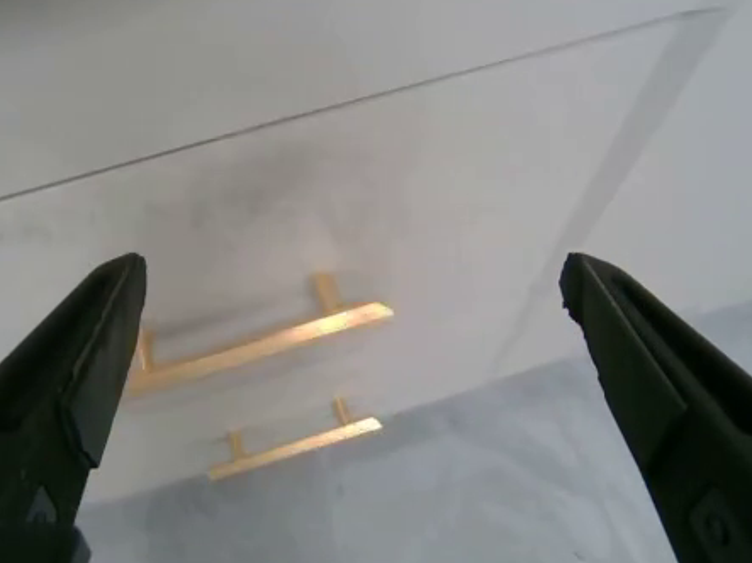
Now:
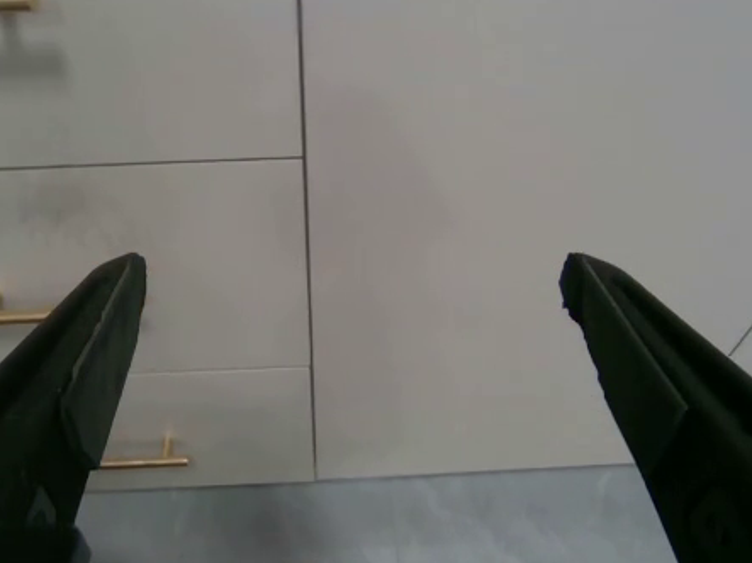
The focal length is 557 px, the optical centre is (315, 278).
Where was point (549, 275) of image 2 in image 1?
out of view
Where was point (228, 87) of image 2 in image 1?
[539, 9]
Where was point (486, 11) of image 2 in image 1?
out of view
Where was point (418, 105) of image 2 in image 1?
out of view
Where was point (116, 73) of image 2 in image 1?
[386, 28]
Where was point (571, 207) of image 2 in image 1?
out of view
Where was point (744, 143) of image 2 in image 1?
out of view
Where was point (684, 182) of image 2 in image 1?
out of view
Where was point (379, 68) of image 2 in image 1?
out of view
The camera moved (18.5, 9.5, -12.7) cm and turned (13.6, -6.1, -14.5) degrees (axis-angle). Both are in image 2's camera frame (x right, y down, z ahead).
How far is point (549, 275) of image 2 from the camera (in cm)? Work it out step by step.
In image 1: out of view, so can't triangulate
Depth by eye ≈ 49.8 cm
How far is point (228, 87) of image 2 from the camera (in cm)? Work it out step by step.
In image 1: (539, 9)
Lens distortion: small
Without the rotation = (539, 9) rotated by (-13.6, 6.1, 14.5) degrees = (636, 216)
Disparity in x = 636 - 228 = 408 px
Pixels from centre = 636 - 315 = 321 px
Depth = (focal length * move right - pixels from centre * move ahead) / disparity = (557 * 18.5 - 321 * (-12.7)) / 408 = (10304.5 - (-4076.7)) / 408 = 14381.2 / 408 = 35.2 cm
